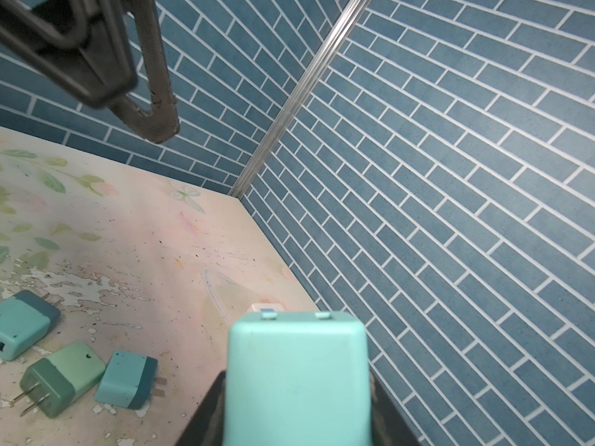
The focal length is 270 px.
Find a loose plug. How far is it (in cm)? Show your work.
Location: (14, 329)
Edges: (0, 303), (30, 347)
Size in the image = √((30 - 0)² + (347 - 303)²) = 53 px
Real size ≈ 4.5 cm
Depth = focal length · real size / size in the image = 270 · 4.5 / 53 = 22.9 cm
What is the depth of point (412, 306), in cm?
59.6
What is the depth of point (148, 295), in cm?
39.3
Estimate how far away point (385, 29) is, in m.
0.704
